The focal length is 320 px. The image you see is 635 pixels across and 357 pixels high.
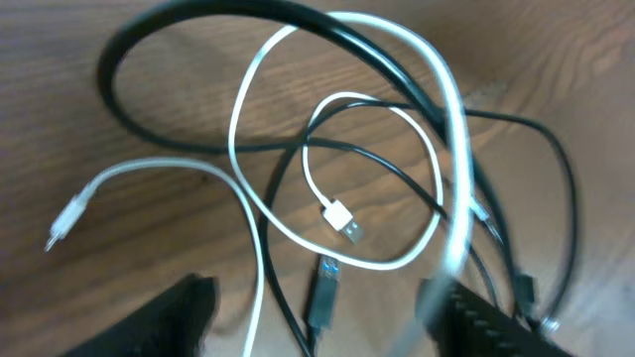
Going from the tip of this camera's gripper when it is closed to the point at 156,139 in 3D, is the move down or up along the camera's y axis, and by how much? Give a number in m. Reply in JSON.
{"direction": "up", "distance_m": 0.056}

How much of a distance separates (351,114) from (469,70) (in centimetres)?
15.4

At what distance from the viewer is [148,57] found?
0.631ft

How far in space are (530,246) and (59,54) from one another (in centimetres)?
36.2

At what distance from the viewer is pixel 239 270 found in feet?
0.584

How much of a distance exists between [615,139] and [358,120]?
363 millimetres

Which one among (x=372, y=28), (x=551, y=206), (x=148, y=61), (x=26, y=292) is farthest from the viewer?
(x=551, y=206)

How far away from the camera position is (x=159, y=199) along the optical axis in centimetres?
17.2

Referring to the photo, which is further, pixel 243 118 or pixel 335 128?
pixel 335 128

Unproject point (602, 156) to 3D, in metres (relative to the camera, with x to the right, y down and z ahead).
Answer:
(0.325, -0.026, 0.366)

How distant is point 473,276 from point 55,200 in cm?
26.7

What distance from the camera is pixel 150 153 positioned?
17.7 cm

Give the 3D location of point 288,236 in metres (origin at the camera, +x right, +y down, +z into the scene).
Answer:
(-0.019, 0.035, 0.194)

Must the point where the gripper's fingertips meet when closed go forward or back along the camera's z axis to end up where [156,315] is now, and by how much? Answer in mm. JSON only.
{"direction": "back", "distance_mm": 27}

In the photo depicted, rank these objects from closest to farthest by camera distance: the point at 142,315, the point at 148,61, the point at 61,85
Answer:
the point at 142,315
the point at 61,85
the point at 148,61

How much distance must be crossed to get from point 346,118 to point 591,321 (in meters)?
0.280

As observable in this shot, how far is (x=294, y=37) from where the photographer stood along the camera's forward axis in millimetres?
241

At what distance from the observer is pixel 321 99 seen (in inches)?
9.19

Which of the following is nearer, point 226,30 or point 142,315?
point 142,315

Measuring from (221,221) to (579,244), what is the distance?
32.9 centimetres

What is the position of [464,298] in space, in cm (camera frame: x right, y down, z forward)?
(3.4, 2.9, 7.6)

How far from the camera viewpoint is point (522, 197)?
0.290 meters

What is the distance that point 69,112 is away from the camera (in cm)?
16.7

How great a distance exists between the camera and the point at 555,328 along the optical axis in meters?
0.260

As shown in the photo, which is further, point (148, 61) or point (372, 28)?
point (372, 28)

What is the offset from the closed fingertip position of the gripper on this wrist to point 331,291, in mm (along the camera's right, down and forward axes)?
(8, 33, 96)

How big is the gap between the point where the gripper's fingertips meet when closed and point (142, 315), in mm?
46
